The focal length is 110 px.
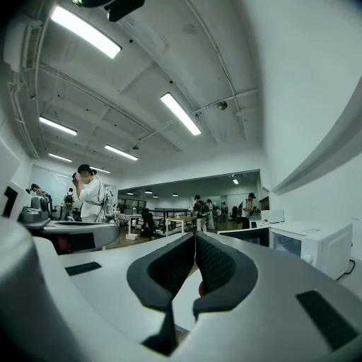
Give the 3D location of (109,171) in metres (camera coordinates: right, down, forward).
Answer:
(-4.132, -0.530, 5.794)

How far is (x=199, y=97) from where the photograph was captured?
6.032ft

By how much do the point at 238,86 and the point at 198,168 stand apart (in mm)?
2556

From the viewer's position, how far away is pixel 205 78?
1.444 meters

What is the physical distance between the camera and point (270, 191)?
2076 millimetres

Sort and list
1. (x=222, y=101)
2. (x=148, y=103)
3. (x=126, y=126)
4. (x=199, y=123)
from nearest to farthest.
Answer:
(x=222, y=101) → (x=148, y=103) → (x=199, y=123) → (x=126, y=126)

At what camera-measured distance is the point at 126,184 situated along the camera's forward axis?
627.7 cm

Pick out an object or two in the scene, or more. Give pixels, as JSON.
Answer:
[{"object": "microwave", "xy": [316, 247]}]

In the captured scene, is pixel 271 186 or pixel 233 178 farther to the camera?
pixel 233 178

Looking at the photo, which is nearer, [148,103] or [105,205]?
[105,205]

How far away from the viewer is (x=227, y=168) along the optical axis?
290.9 cm

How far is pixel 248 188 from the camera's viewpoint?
4324 mm

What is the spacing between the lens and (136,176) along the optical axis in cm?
574.1

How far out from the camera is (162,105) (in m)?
2.245

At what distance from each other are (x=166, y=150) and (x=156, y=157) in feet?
2.611

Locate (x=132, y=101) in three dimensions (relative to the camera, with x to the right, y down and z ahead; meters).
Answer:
(-1.174, -1.836, 2.117)

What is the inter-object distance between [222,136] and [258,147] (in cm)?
112.3

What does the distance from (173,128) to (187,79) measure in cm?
150.0
